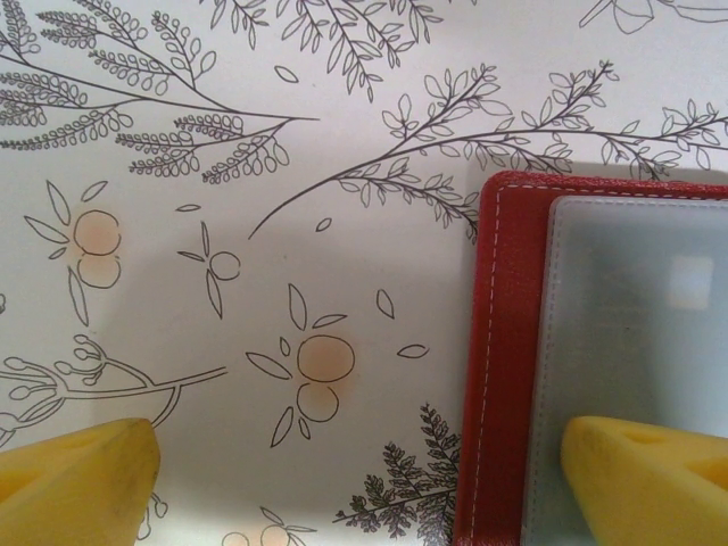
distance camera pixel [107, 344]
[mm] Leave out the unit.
99
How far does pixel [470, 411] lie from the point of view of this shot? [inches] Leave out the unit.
3.8
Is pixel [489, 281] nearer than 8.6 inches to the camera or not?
Yes.
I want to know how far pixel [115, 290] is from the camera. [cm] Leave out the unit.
9.8
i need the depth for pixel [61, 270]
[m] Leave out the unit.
0.098
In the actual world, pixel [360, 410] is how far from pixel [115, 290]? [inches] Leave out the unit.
2.4
